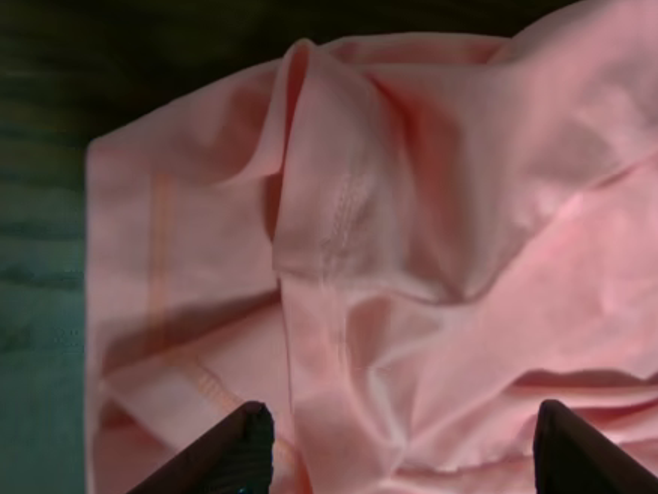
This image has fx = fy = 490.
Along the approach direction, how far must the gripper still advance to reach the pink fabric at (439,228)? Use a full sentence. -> The fingertips would draw level with the pink fabric at (439,228) after a forward move of 2.2 inches.
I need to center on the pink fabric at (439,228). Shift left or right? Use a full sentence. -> In the photo, the pink fabric at (439,228) is found to the right of the gripper.
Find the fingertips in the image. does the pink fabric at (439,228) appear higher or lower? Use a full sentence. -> In the image, the pink fabric at (439,228) appears higher than the fingertips.
